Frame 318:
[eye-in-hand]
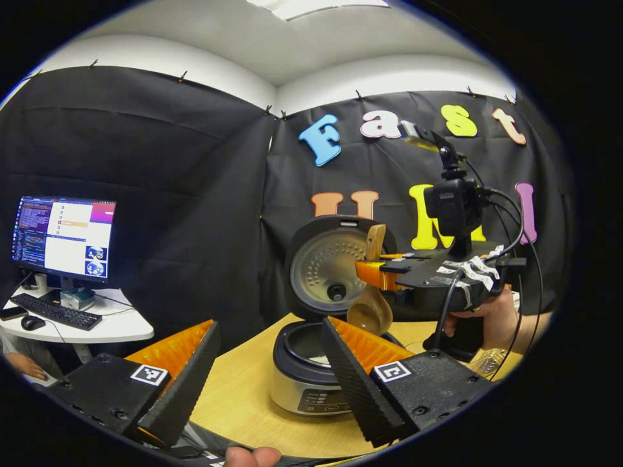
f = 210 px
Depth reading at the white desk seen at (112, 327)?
27.3 cm

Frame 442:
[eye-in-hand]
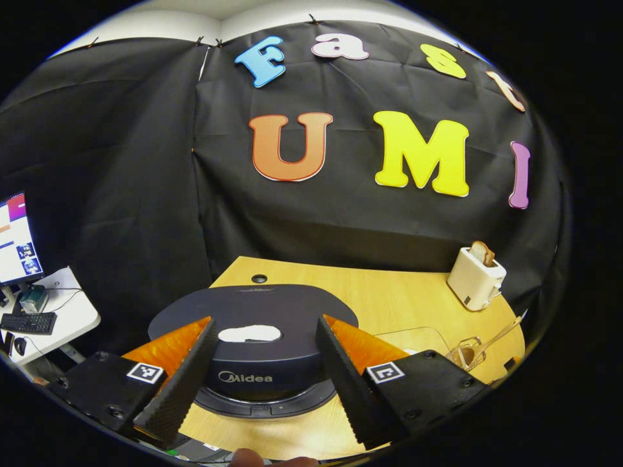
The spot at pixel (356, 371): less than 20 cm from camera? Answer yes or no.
Yes

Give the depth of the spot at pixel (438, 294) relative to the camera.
56.9 cm

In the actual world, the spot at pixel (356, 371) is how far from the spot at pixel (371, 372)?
1.0 cm

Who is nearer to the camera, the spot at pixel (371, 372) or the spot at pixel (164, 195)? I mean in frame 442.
The spot at pixel (371, 372)

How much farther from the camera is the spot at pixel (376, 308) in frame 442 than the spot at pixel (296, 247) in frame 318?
15.6 cm

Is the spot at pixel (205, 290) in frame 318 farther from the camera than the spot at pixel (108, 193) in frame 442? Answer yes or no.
Yes

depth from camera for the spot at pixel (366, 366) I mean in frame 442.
8.2 cm

